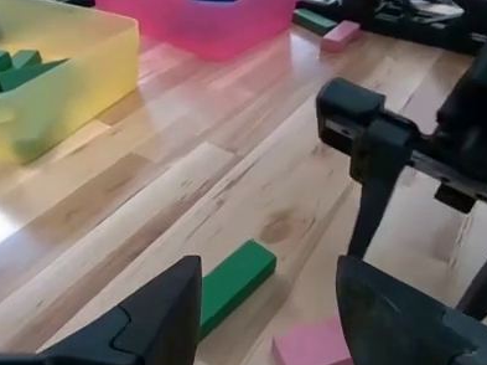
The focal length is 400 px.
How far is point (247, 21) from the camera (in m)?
0.48
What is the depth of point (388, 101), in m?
0.43
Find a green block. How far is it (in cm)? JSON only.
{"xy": [229, 283], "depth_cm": 24.3}
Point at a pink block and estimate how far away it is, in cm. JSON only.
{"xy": [310, 350], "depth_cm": 22.1}
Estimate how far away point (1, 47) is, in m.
0.51
